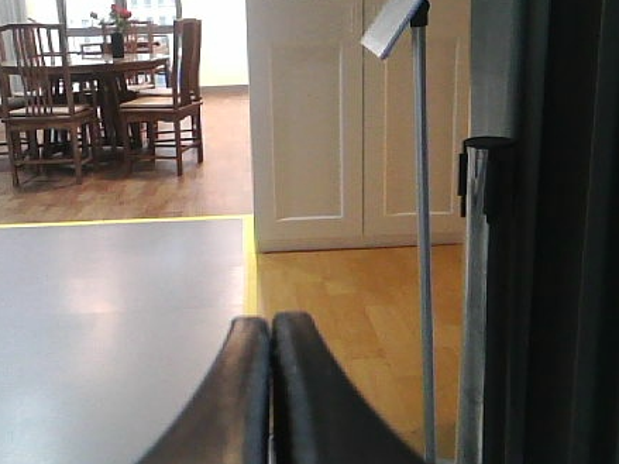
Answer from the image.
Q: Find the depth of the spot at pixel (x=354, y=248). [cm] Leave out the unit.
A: 305.5
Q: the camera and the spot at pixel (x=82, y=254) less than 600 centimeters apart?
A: Yes
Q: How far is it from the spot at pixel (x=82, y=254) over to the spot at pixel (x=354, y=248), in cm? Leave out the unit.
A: 125.1
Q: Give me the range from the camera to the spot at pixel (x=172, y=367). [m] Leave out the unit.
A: 2.108
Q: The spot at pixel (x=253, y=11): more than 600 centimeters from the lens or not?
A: No
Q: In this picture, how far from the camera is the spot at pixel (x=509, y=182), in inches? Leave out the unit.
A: 36.5
